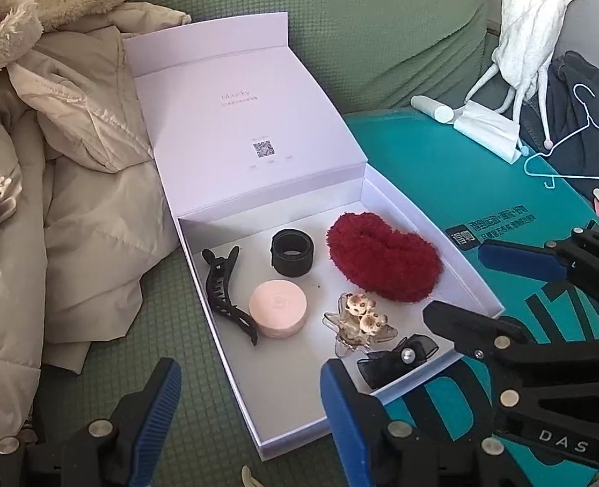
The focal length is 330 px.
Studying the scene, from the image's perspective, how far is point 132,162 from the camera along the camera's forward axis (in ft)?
1.13

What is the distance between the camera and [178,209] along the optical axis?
1.152 feet

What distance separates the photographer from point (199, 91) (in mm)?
417

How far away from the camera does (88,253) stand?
28.9 cm

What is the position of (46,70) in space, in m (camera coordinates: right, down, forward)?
(-0.273, -0.211, 0.256)

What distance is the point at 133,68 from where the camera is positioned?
399mm

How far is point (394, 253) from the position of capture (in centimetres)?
33.4

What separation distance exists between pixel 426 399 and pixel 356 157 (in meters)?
0.30

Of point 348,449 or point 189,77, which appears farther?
point 189,77

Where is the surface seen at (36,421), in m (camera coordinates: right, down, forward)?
(-0.275, 0.186, 0.230)

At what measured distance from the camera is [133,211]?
0.33 meters

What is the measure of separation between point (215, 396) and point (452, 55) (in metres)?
0.94

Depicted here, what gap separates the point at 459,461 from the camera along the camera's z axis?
0.209 feet

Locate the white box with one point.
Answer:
(294, 422)

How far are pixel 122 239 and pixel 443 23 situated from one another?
2.776 feet

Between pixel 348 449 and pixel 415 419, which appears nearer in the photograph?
pixel 348 449

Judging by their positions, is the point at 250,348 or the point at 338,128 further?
the point at 338,128

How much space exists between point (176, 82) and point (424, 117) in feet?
1.79
